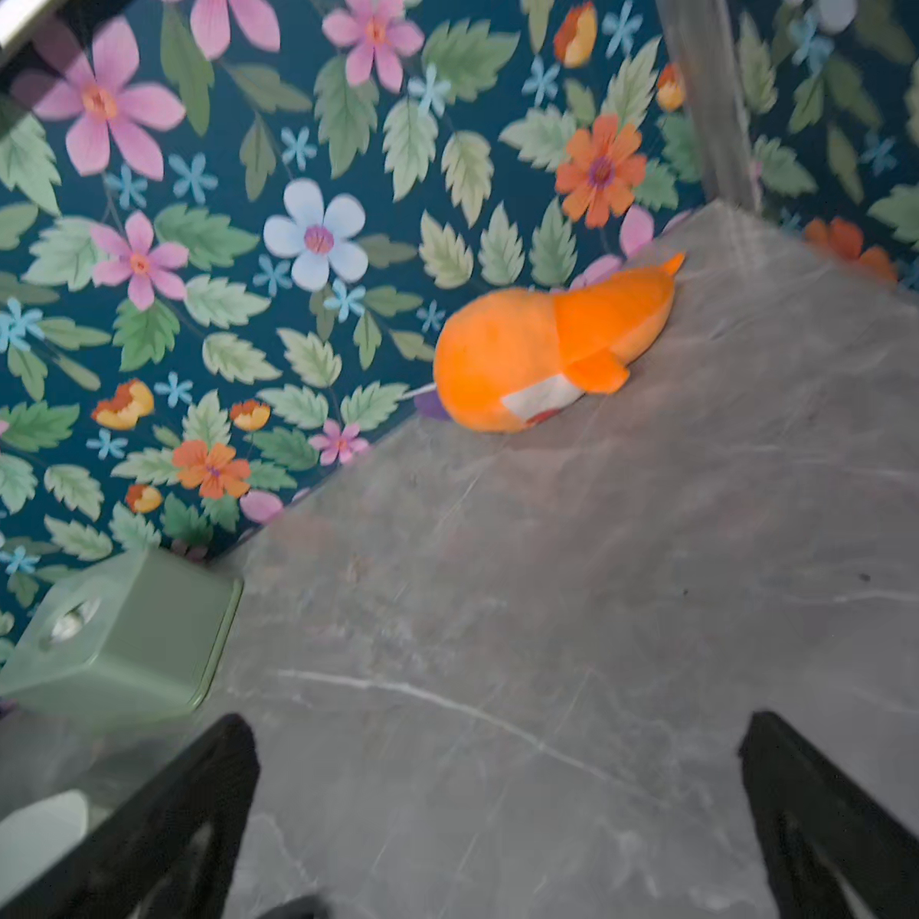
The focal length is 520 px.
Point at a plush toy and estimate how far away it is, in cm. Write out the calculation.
Pixel: (529, 349)
Edges: (434, 375), (661, 330)
Size in the image = sqrt((661 - 434)^2 + (375 - 330)^2) = 231 px
Physical size: about 17.3 cm
Depth = focal length * physical size / size in the image = 520 * 17.3 / 231 = 38.9 cm
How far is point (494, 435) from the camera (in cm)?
46.1
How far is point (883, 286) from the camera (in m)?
0.345
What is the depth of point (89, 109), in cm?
35.7
